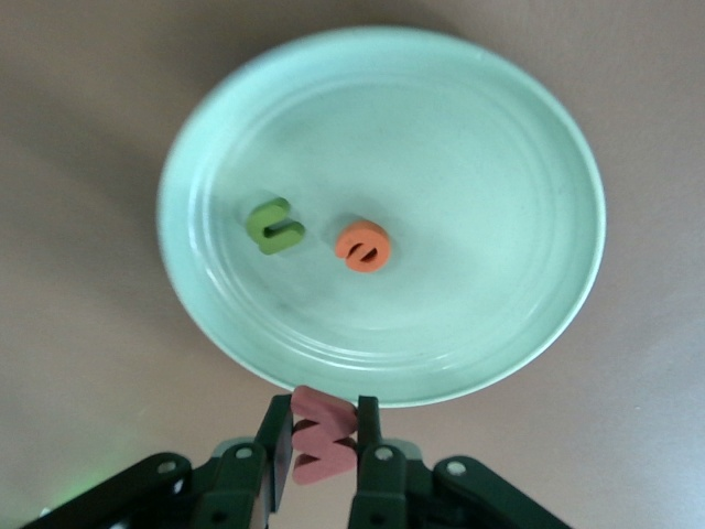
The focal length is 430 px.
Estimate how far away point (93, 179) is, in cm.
20.9
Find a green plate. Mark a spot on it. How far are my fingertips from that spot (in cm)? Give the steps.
Where the fingertips would meet: at (327, 421), depth ≈ 16.4 cm
Green plate: at (219, 121), depth ≈ 16.8 cm
Ahead = object depth - fingertip depth = 16.8 - 16.4 = 0.4 cm
Right of the fingertips ≈ -4.3 cm
Down from the fingertips ≈ -11.7 cm
Distance = sqrt(ahead^2 + right^2 + down^2) = sqrt(0.4^2 + (-4.3)^2 + (-11.7)^2) = 12.5 cm
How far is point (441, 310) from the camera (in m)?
0.234
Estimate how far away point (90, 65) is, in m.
0.179
